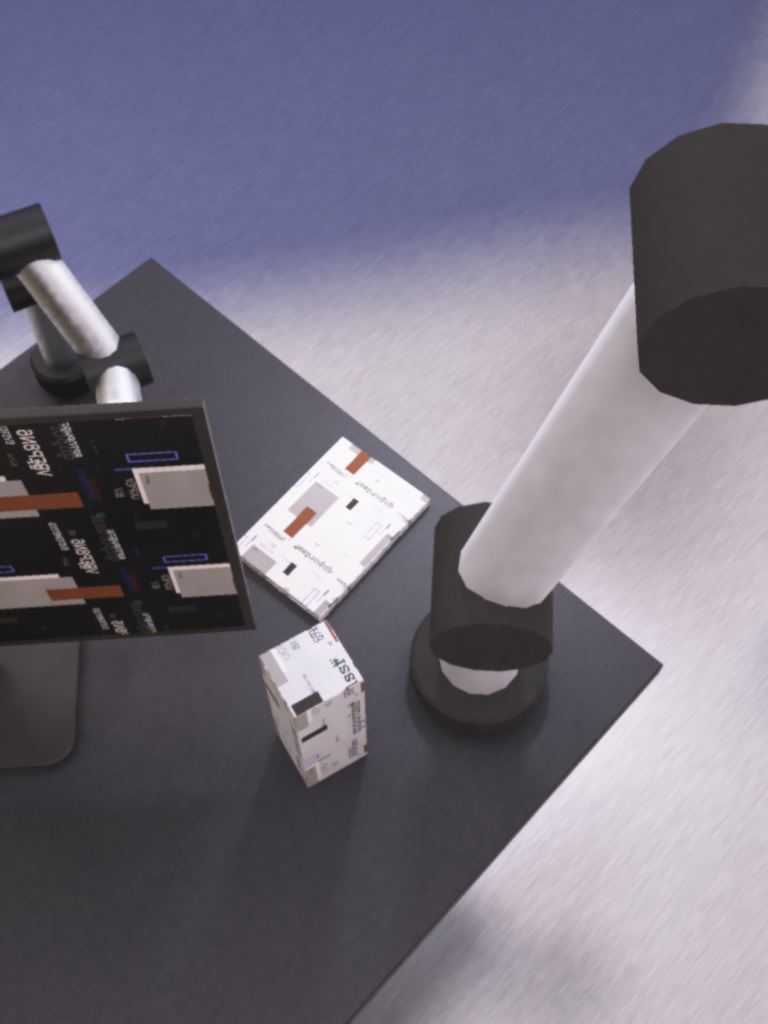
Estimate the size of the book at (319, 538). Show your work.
Real size ≈ 19.0 cm
Opposite edges: (275, 586), (385, 467)
Size in pixels = √((385 - 275)² + (586 - 467)²) = 162 px
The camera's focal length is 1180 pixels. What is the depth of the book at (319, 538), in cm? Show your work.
Distance = focal length × real size / size in pixels = 1180 × 19.0 / 162 = 138.4 cm
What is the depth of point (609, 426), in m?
0.771
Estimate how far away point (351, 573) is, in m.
1.286
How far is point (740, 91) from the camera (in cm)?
287.9
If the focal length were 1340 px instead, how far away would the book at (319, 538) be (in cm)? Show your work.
Distance = focal length × real size / size in pixels = 1340 × 19.0 / 162 = 157.2 cm
